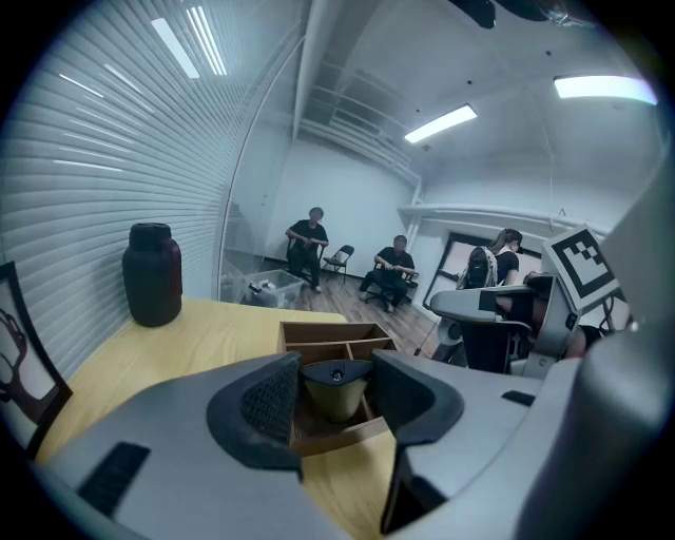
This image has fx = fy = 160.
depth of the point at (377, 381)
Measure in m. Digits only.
0.10

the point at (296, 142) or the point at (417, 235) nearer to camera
point at (296, 142)

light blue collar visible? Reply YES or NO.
NO

